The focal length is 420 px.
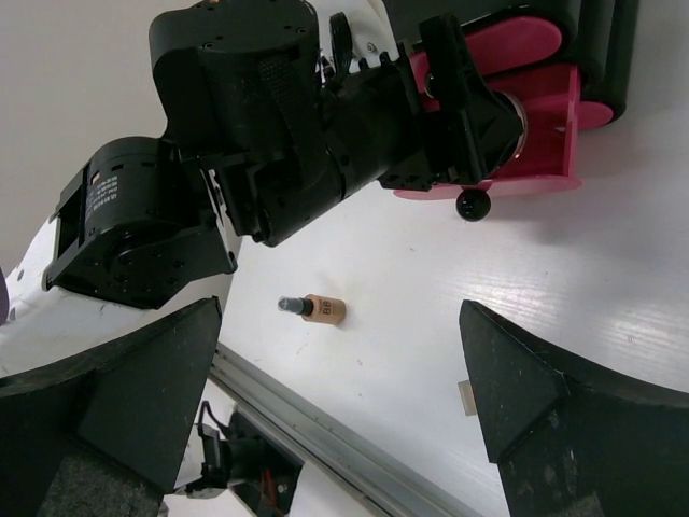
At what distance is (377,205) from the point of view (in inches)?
22.94

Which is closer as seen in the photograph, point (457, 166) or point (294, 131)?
point (294, 131)

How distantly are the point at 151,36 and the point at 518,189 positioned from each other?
0.289m

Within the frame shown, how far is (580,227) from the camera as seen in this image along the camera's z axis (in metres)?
0.385

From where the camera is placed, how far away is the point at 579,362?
3.54 inches

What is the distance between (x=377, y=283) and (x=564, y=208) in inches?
9.55

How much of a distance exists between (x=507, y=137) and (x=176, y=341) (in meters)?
0.260

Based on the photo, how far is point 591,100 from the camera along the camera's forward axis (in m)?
0.340

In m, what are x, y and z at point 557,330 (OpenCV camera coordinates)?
(0.184, 0.068, 0.381)

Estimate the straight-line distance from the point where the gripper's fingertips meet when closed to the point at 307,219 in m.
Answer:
0.090

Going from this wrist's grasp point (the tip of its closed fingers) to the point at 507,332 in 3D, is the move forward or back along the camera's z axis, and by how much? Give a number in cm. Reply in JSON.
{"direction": "back", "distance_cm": 4.1}

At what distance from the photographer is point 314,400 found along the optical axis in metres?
0.593

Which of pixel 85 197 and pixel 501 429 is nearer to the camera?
pixel 501 429

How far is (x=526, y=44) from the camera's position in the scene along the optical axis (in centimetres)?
29.3

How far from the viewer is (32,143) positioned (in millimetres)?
659

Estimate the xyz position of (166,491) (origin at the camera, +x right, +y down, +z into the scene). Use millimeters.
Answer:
(-49, 62, 110)

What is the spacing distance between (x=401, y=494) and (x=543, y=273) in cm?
28.7

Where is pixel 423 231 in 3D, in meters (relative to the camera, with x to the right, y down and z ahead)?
(0.085, -0.030, 0.516)

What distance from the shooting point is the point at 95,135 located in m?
0.711

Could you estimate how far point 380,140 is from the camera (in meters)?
0.242

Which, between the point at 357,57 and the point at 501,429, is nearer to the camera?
the point at 501,429

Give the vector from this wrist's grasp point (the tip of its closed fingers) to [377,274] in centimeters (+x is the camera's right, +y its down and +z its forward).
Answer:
(3.6, 0.5, 40.6)

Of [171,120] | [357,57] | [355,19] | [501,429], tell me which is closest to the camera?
[501,429]

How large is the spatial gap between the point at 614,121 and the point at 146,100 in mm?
735

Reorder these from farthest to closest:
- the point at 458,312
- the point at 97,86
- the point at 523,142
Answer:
the point at 97,86
the point at 458,312
the point at 523,142

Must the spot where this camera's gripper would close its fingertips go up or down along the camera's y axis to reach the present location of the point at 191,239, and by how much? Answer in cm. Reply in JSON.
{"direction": "up", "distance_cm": 2.6}

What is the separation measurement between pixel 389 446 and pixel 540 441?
44.1cm
